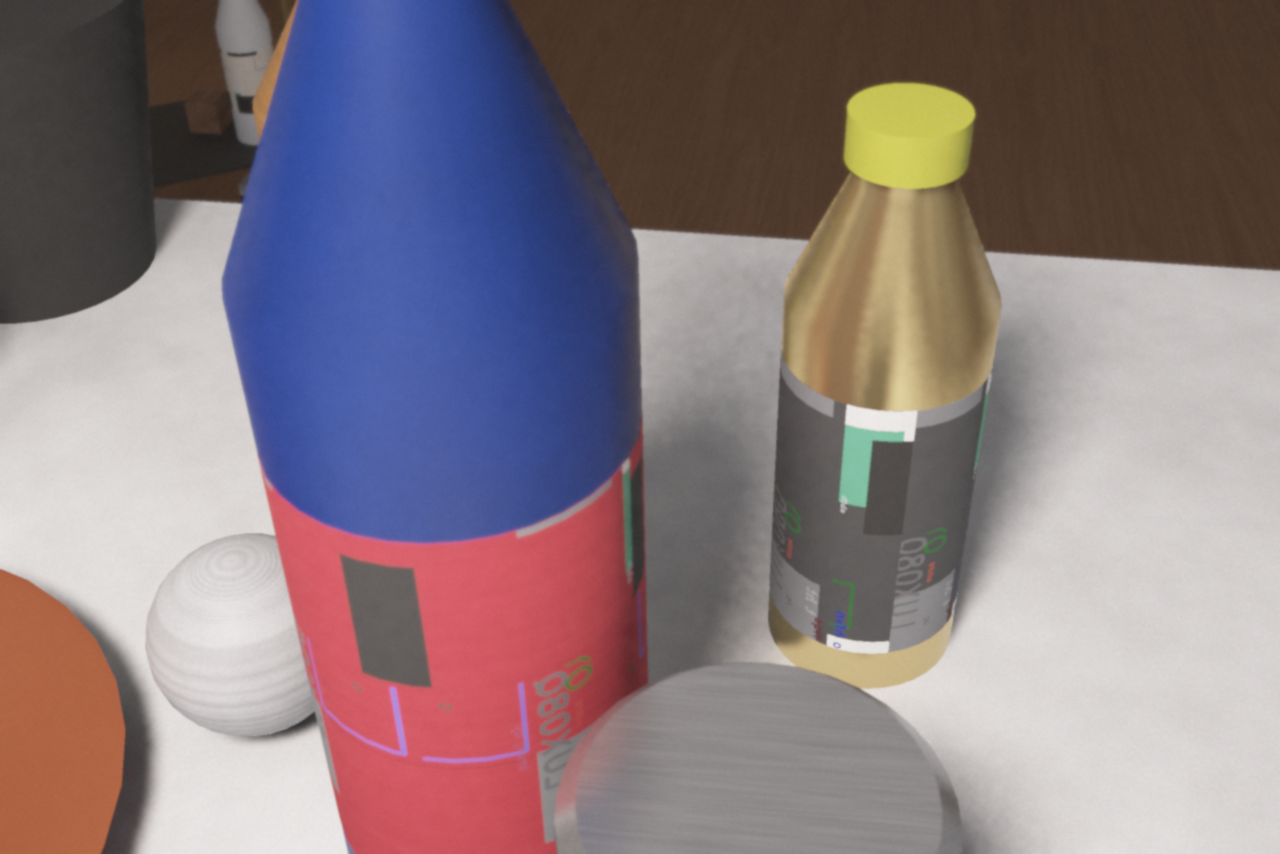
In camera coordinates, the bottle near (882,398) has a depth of 0.37 m.
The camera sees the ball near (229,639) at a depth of 0.39 m.
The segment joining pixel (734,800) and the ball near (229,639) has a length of 0.17 m.
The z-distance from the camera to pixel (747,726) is 0.28 m.
